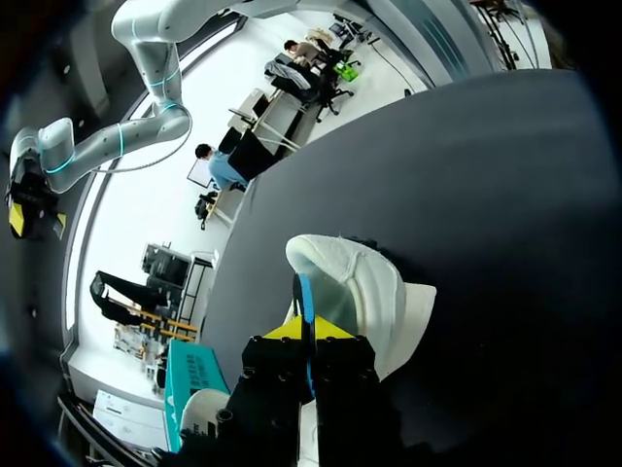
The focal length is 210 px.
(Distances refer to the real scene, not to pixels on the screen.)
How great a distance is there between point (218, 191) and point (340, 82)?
9.072 ft

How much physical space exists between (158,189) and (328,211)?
295.2cm

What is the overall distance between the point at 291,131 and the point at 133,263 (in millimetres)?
3388

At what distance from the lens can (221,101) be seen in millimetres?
2610

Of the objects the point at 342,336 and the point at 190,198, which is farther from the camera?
the point at 190,198

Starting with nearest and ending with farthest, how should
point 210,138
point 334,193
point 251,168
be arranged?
point 334,193, point 251,168, point 210,138

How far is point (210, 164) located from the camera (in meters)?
1.958

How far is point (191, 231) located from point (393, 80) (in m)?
3.191

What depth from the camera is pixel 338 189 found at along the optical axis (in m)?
0.320

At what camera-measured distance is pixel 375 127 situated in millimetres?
301

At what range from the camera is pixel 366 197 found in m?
0.262

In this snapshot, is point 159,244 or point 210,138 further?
point 210,138

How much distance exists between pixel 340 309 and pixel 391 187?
0.176 meters

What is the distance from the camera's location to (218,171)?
79.51 inches

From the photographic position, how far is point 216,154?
6.346 feet

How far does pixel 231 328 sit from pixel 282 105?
396.5 centimetres

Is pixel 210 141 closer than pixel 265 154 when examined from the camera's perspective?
No

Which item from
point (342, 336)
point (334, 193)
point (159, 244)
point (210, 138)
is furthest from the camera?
point (210, 138)

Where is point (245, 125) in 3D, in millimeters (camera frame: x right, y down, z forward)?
(-1006, -1771, 2780)

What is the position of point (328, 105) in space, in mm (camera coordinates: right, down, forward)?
(260, -1849, 2424)

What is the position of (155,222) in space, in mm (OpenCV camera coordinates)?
(-2110, -224, 2251)

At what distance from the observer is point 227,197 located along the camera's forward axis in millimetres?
2396

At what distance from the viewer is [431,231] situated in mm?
173
